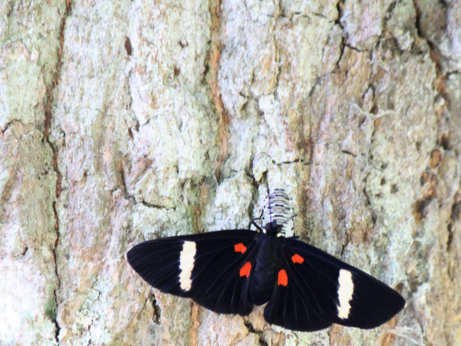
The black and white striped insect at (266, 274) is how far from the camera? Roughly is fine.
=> Roughly 9 cm
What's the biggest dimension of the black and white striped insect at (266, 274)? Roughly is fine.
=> Roughly 4 cm
